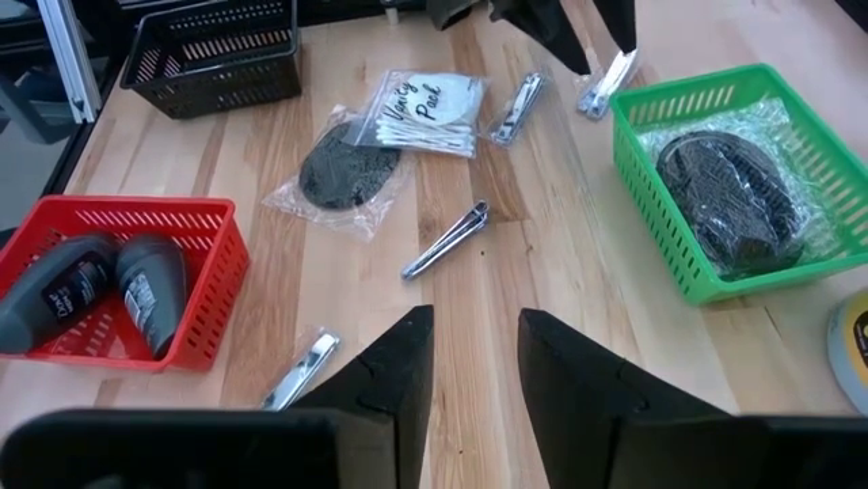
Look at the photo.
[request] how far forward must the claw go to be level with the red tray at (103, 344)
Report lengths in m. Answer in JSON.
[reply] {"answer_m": 0.165}
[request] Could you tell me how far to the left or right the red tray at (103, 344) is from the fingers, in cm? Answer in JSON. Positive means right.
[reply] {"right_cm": -24.1}
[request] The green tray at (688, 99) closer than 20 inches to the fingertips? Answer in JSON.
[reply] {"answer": true}
